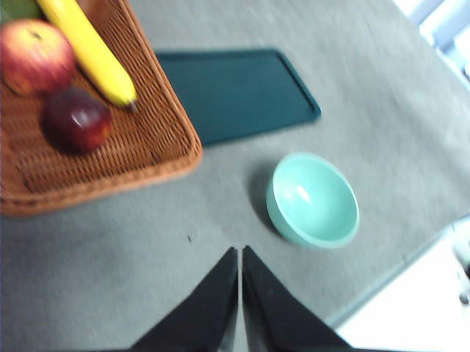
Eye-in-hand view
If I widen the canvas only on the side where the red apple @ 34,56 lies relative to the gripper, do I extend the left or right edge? left
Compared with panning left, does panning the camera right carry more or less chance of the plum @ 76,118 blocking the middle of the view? less
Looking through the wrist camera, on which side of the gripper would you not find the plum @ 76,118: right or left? right
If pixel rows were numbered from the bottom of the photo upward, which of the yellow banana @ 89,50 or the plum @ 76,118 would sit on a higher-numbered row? the yellow banana
